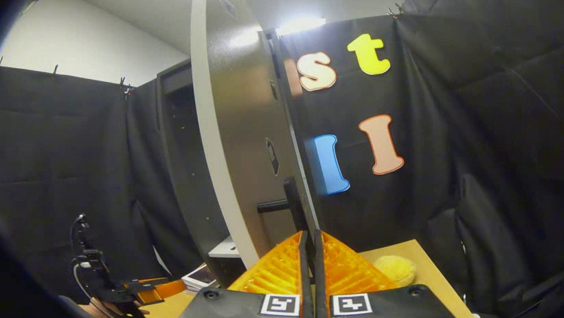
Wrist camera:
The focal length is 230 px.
**Question:** how about pixel (153, 140), is it farther than 200 cm from the camera
Format: JSON
**Answer:** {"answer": false}

**Question:** Is the distance from the camera to pixel (220, 43) greater than the distance to pixel (403, 43)? Format: JSON
**Answer:** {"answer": false}

**Question:** In three-dimensional space, how far apart are pixel (153, 140) and pixel (454, 118) (cm)? Format: JSON
**Answer:** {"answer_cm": 171.3}

**Question:** the camera and pixel (141, 168) more than 300 cm apart? Format: JSON
**Answer:** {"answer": false}

**Question:** I need to know which of pixel (407, 56) and pixel (269, 32) is farther from the camera. Format: JSON
**Answer:** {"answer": "pixel (407, 56)"}

**Question:** Find the distance between pixel (403, 43) and pixel (407, 56). Give it in cm. Format: JSON
**Answer:** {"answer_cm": 9.9}

**Question:** Tell me how far into the scene pixel (454, 118) sits, measured from the camera. Give it in cm. Format: JSON
**Answer:** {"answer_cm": 69.2}

